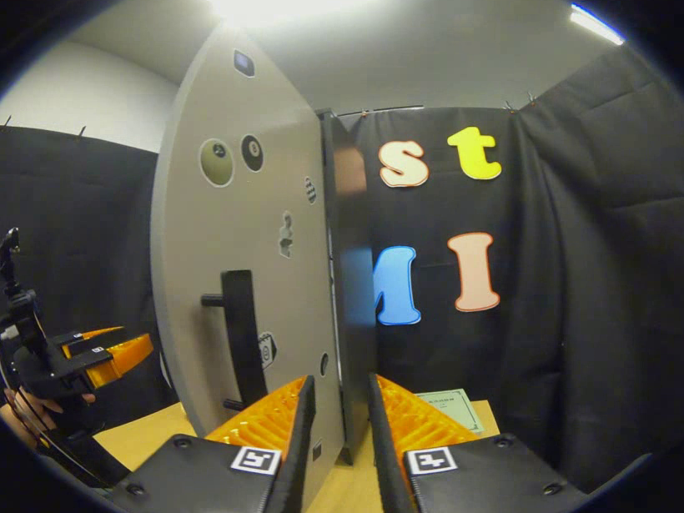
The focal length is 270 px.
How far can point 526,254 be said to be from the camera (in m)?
0.757

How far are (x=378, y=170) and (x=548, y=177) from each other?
2.095 feet

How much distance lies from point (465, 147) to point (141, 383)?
1.919m

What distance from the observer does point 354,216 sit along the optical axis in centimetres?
55.7

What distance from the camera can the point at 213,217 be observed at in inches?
6.46

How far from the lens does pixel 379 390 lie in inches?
4.64

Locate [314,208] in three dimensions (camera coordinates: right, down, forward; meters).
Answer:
(-0.040, -0.081, 0.392)

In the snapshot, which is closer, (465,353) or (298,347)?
(298,347)

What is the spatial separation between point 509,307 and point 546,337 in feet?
0.625

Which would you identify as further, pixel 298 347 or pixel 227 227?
pixel 298 347

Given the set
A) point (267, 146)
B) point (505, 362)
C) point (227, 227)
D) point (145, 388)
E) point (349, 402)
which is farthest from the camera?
point (145, 388)

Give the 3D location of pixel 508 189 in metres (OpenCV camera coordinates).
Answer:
(0.609, -0.285, 0.816)

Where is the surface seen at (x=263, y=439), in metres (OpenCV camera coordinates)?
(-0.030, 0.077, 0.075)

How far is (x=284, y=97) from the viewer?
0.297m

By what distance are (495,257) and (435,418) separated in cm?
88.1

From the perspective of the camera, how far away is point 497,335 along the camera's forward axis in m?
0.779

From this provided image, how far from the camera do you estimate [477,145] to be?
2.844ft

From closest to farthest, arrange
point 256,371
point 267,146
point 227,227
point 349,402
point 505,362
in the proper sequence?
point 256,371, point 227,227, point 267,146, point 349,402, point 505,362

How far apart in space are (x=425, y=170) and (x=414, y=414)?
97.0 centimetres

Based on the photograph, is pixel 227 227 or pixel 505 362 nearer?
pixel 227 227

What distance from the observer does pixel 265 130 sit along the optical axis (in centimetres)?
24.5

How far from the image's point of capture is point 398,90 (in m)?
1.036

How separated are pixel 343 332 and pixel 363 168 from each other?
20.42 inches
